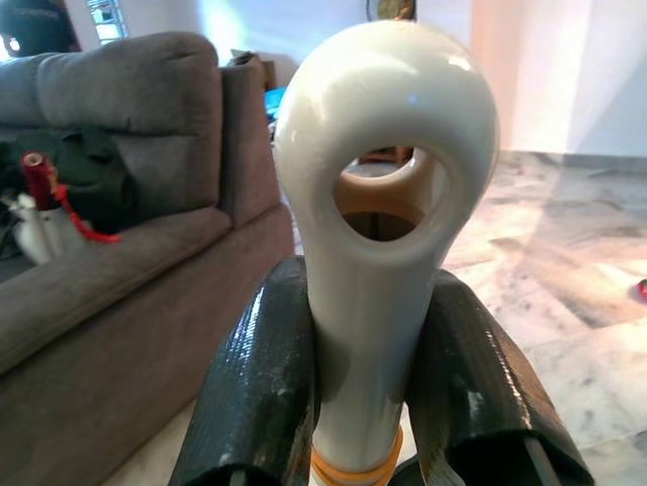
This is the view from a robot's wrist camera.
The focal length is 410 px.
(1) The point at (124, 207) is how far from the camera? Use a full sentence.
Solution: The point at (124, 207) is at a depth of 880 millimetres.
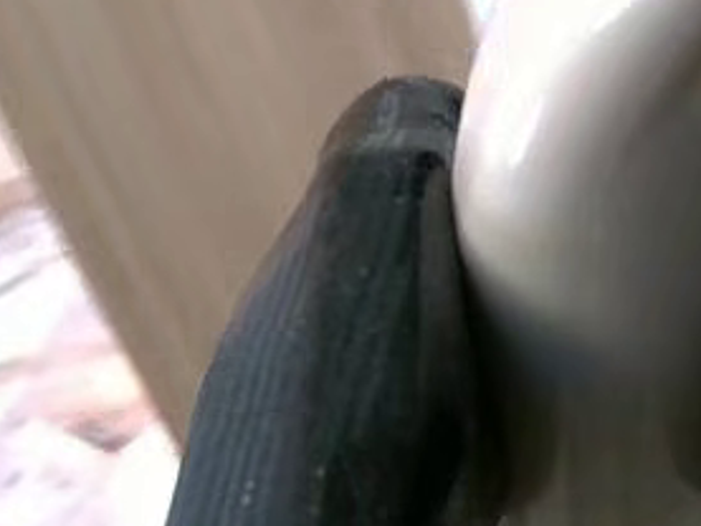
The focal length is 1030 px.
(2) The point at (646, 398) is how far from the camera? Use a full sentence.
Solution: The point at (646, 398) is at a depth of 69 millimetres.
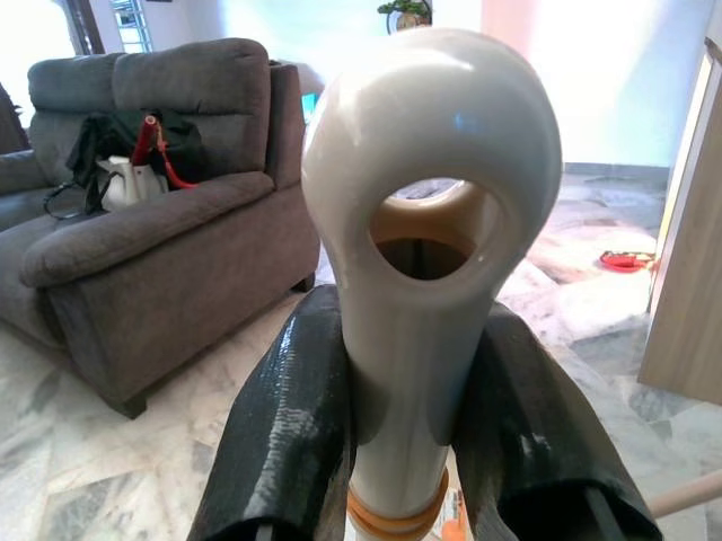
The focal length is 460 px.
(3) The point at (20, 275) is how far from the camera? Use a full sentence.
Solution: The point at (20, 275) is at a depth of 1008 millimetres.
